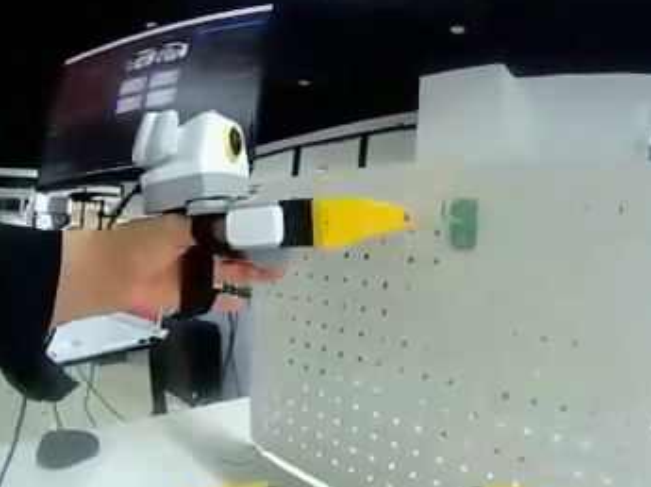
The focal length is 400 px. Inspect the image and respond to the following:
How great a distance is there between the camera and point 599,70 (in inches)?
85.39

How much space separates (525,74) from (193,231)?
309.1 cm

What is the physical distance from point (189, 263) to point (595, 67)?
3.046 m

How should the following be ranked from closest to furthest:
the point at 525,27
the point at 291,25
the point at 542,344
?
the point at 542,344 < the point at 525,27 < the point at 291,25

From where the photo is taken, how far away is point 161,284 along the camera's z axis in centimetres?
26.2

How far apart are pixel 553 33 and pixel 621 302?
2.841m

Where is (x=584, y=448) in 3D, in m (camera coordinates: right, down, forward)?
(0.195, 0.151, 0.226)

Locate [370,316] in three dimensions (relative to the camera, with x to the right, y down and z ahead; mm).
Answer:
(44, 70, 381)

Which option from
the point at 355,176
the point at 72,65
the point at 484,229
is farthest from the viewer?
the point at 72,65

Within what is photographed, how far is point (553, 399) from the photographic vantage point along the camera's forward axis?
251 millimetres

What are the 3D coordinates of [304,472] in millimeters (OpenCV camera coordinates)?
(-32, 290, 449)

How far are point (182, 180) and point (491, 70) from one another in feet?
10.077

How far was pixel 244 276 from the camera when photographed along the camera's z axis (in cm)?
30.0

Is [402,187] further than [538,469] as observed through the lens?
Yes

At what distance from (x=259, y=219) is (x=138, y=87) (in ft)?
2.283

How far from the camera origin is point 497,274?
0.971ft

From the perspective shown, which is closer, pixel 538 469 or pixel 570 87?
pixel 538 469

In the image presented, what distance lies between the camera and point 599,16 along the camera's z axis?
1850 millimetres

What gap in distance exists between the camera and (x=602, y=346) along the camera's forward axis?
0.230 meters

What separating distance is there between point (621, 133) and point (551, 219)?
8.717 ft

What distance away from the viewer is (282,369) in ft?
1.550

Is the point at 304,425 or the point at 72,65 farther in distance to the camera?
the point at 72,65

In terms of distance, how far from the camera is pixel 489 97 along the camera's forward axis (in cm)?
268.7
